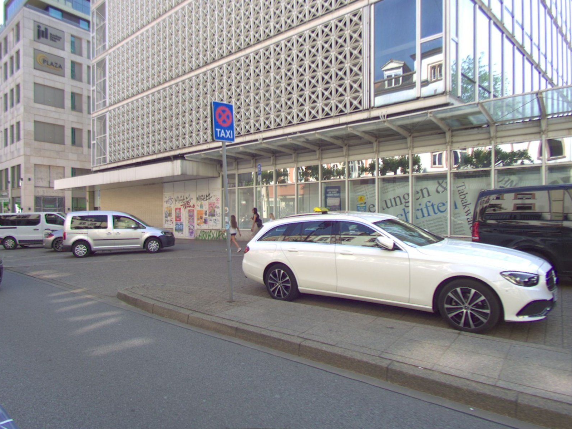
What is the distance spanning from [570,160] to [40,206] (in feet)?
154

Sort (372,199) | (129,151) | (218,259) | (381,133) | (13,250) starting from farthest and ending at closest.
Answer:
(129,151)
(13,250)
(372,199)
(381,133)
(218,259)

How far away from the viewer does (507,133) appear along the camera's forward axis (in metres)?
11.9

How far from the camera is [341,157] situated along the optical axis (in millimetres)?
15430

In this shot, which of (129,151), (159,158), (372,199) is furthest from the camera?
(129,151)

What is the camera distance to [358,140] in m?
14.8

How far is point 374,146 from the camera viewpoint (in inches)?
564

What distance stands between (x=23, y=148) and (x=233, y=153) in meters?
34.8

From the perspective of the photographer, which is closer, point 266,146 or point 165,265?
point 165,265

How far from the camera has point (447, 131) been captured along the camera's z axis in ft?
41.8

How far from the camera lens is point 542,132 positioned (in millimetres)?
11402

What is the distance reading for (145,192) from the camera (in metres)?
24.4

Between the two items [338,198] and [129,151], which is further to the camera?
[129,151]

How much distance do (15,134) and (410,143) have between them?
45.7 metres

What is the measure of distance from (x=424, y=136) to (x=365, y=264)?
9713 mm

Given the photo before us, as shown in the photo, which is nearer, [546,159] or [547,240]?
[547,240]

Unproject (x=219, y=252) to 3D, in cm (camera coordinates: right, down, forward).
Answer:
(-266, 146, 1403)

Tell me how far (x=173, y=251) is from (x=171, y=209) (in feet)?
27.9

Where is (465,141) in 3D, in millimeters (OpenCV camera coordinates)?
(6096, -2423, 12678)

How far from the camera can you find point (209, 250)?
14636 mm

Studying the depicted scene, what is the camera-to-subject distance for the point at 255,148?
52.5 feet

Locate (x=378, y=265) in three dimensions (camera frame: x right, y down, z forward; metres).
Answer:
(1.30, 0.70, 5.16)

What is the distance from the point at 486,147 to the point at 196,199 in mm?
14899
